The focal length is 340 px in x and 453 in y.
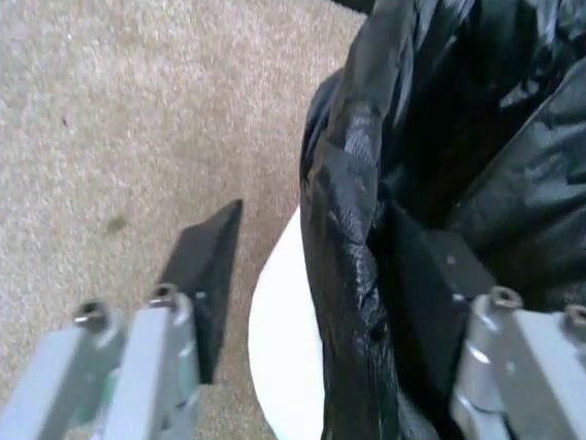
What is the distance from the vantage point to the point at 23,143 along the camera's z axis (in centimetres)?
32.6

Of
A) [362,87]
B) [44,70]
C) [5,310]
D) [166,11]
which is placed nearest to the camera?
[362,87]

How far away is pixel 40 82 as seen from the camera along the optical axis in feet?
1.132

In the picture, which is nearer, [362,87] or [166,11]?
[362,87]

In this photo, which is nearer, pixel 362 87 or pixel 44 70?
pixel 362 87

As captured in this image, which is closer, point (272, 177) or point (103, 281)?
point (103, 281)

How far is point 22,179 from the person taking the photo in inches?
12.52

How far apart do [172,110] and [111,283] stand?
0.162 metres

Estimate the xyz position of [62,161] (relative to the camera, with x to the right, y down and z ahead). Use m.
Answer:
(-0.235, -0.044, 0.335)

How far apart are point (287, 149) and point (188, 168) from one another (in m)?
0.125

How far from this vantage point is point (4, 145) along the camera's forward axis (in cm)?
31.9

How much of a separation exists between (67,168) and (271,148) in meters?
0.223

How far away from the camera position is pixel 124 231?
34.0 cm

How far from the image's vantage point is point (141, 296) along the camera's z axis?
33.1 cm

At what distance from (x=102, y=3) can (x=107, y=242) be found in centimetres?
22.1

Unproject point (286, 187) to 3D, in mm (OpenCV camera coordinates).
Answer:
(-9, -30, 417)

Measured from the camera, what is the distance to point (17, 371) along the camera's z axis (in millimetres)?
281

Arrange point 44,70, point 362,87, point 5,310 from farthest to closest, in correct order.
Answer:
1. point 44,70
2. point 5,310
3. point 362,87

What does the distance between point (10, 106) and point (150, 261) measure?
0.181 meters

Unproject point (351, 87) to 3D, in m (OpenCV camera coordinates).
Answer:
(0.022, -0.038, 0.128)

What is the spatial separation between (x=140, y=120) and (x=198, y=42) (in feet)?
0.361

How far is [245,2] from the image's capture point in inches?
18.14

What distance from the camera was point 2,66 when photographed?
33.6 cm
